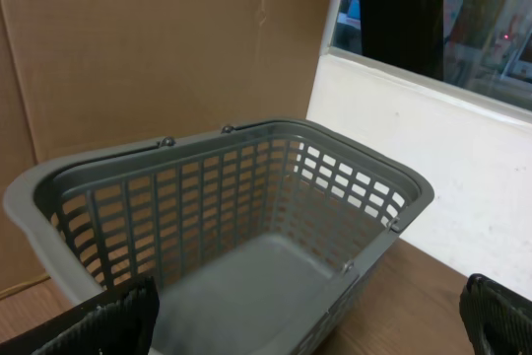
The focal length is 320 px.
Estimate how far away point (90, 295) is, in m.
0.212
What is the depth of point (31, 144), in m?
0.409
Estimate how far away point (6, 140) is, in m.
0.387
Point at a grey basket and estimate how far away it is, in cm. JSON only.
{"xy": [129, 210], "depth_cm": 38.8}
